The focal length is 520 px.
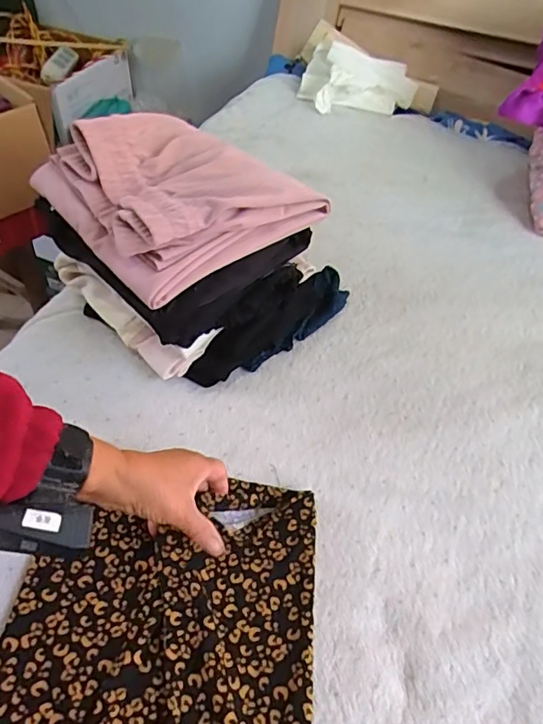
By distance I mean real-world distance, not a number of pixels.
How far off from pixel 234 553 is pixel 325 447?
0.157m

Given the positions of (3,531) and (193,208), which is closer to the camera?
(3,531)

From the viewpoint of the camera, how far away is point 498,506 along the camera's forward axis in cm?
54.3

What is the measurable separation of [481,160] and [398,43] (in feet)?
1.125

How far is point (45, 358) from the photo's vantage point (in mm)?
624

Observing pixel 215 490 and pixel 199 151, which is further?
pixel 199 151

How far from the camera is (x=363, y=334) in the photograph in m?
0.700

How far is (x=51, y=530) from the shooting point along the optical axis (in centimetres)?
35.8

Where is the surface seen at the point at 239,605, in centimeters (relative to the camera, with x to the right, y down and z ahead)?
(-2.8, 21.6, 45.9)

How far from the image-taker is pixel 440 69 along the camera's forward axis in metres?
1.098

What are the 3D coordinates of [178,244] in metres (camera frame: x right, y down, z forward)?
(-0.092, -0.116, 0.508)

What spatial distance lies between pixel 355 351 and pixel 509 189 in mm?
527

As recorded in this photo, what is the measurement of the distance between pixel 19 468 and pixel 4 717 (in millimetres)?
201

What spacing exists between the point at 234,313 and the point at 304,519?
0.785 feet

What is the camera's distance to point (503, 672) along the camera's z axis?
17.31 inches

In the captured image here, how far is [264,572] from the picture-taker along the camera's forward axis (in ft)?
1.572

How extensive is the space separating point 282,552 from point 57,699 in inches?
8.45

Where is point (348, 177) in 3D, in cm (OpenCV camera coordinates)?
(13.8, -33.0, 92.4)

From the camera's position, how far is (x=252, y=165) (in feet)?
1.969

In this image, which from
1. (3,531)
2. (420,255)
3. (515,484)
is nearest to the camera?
(3,531)

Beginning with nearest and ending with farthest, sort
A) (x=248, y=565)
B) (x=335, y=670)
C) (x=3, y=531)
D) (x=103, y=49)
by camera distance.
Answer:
(x=3, y=531) → (x=335, y=670) → (x=248, y=565) → (x=103, y=49)

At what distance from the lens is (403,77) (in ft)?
3.494

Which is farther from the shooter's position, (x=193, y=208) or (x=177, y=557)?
(x=193, y=208)
